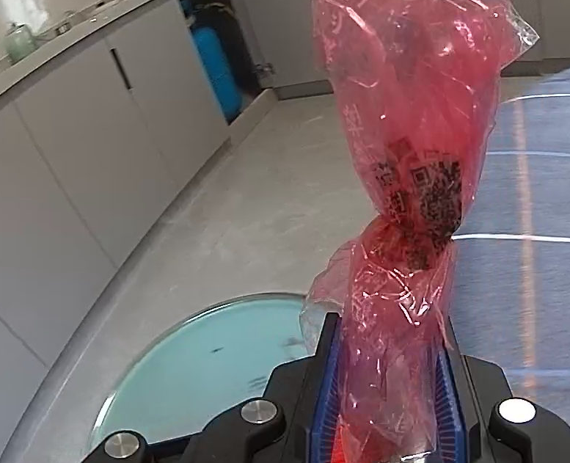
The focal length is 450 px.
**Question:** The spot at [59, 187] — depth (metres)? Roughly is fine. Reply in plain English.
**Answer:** In this image, the depth of the spot at [59, 187] is roughly 1.18 metres.

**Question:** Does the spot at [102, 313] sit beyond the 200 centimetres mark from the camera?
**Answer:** nope

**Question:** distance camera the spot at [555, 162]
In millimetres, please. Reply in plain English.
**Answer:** The distance between the lens and the spot at [555, 162] is 280 millimetres.

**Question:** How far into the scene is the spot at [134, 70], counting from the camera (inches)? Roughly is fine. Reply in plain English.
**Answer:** From the lens, the spot at [134, 70] is about 55 inches away.

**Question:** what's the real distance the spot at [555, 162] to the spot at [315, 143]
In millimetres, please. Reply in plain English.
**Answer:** The estimated distance from the spot at [315, 143] to the spot at [555, 162] is 1479 millimetres.

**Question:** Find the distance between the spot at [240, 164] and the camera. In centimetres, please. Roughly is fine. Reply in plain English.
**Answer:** The camera is separated from the spot at [240, 164] by 181 centimetres.

